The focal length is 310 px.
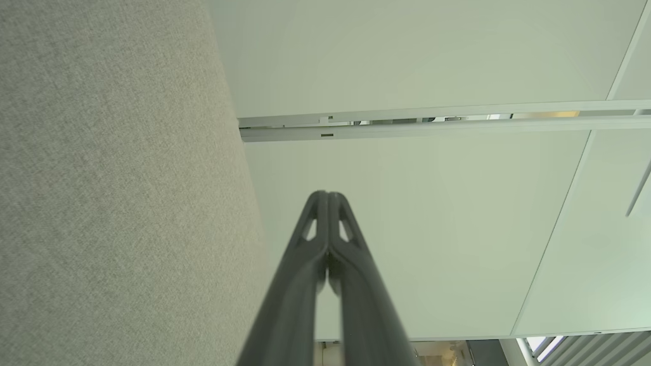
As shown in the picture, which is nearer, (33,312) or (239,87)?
(33,312)

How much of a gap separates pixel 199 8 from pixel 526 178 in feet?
3.044

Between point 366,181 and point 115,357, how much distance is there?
31.46 inches

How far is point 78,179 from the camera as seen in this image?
170mm

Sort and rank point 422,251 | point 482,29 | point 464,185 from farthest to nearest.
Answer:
point 422,251 > point 464,185 > point 482,29

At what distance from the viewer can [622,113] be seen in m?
0.776

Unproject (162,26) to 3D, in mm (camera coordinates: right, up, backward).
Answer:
(-138, 133, -254)

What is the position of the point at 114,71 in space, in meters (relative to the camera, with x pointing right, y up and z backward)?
(-0.140, 0.074, -0.198)

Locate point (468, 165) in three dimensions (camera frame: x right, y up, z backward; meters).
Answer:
(0.407, 0.050, -0.884)

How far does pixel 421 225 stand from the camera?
3.309ft

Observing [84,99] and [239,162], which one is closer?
[84,99]

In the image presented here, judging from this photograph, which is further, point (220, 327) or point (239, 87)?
point (239, 87)

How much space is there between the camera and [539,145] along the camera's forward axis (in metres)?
0.836

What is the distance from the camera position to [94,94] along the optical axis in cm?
18.1

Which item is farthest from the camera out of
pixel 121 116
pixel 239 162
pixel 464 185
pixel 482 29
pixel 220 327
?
pixel 464 185

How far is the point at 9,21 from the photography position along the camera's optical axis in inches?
5.21

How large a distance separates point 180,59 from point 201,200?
13.8cm

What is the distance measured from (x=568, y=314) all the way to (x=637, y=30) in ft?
3.324

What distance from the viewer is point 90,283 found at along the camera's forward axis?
0.178 meters

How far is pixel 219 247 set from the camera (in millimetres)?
353

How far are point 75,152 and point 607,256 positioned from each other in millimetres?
1392

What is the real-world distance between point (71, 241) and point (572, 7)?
36.50 inches

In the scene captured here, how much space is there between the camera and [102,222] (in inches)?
7.34
